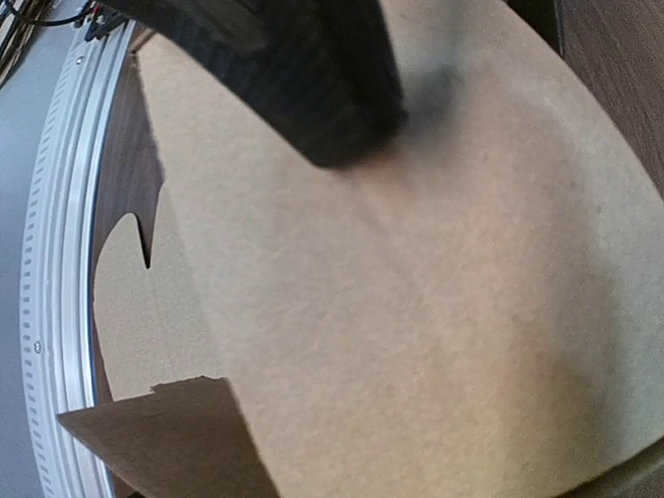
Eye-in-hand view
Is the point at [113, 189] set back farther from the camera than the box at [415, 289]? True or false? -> True.
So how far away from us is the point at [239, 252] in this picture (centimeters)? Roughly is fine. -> About 5 cm from the camera.
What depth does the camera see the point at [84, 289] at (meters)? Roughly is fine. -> 0.20 m from the camera.
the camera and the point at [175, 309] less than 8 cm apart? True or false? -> False.
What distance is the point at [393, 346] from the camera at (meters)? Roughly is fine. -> The point at [393, 346] sits about 0.04 m away.
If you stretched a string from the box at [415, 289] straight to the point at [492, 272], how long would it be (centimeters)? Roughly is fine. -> Straight line: 1 cm.
